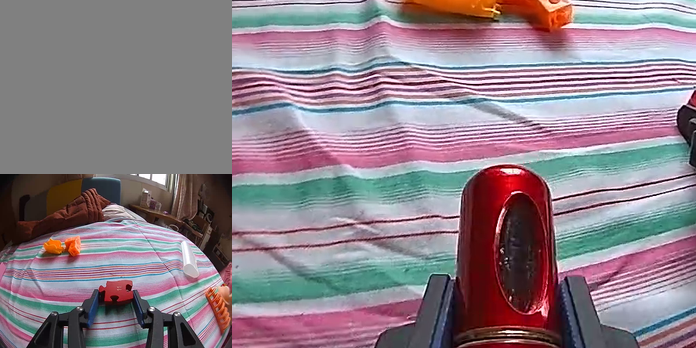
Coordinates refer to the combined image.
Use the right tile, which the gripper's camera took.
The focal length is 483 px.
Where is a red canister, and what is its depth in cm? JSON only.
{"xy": [508, 309], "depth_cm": 10.1}
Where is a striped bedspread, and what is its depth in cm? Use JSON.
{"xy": [266, 160], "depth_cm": 20.5}
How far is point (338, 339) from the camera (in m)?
0.163
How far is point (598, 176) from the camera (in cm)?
25.5
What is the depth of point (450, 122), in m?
0.253
